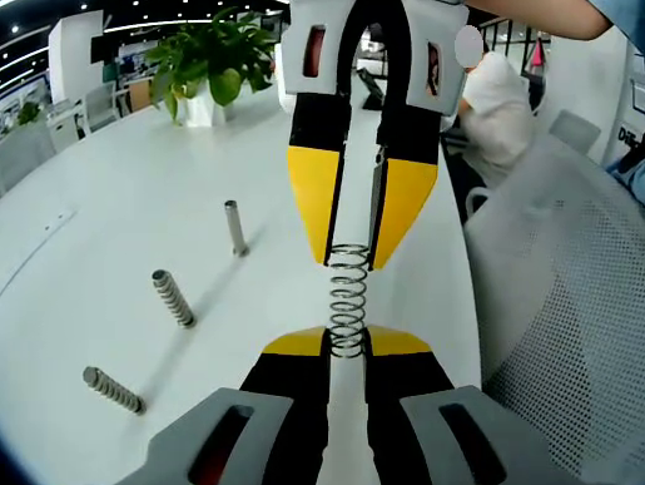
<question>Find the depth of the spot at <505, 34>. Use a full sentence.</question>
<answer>The spot at <505, 34> has a depth from the camera of 206.4 centimeters.</answer>
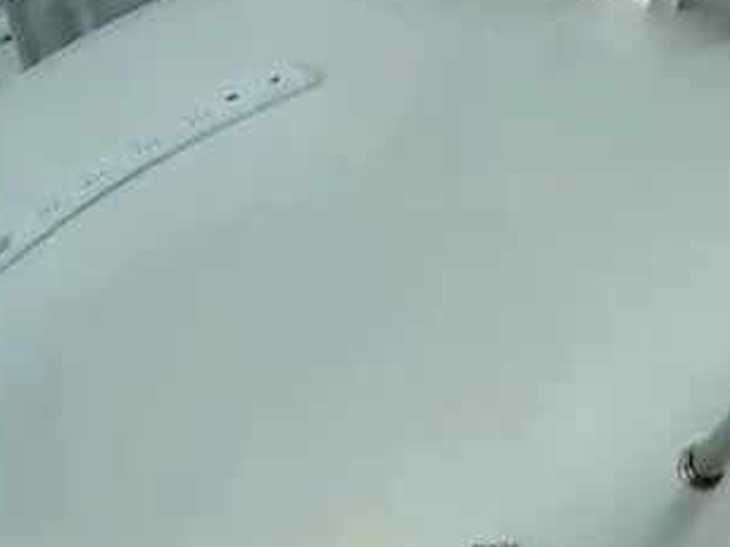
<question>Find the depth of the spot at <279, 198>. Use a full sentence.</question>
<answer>The spot at <279, 198> has a depth from the camera of 26.0 centimeters.</answer>
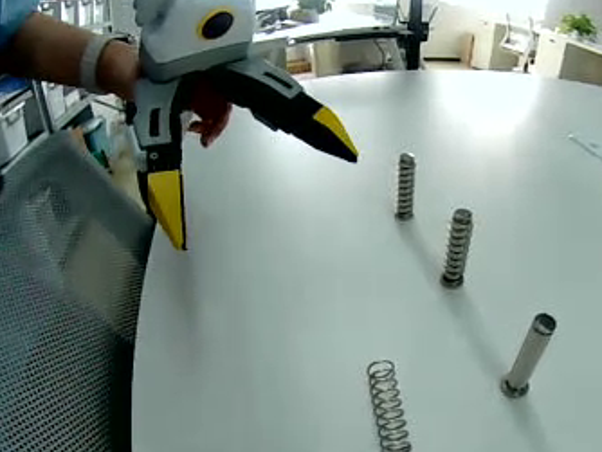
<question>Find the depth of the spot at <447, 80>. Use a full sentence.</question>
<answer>The spot at <447, 80> has a depth from the camera of 74.9 centimeters.</answer>
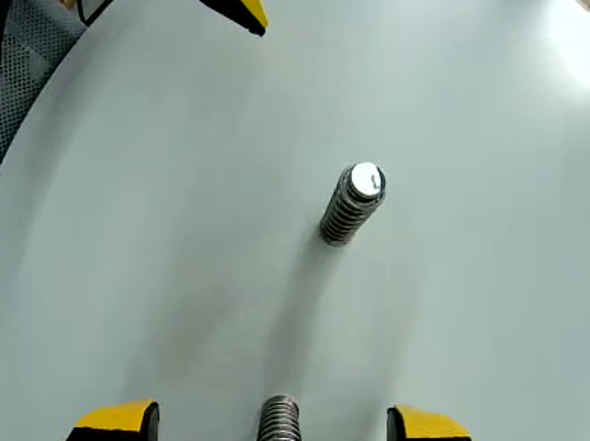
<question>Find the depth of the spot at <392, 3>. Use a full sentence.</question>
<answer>The spot at <392, 3> has a depth from the camera of 21.2 centimeters.</answer>
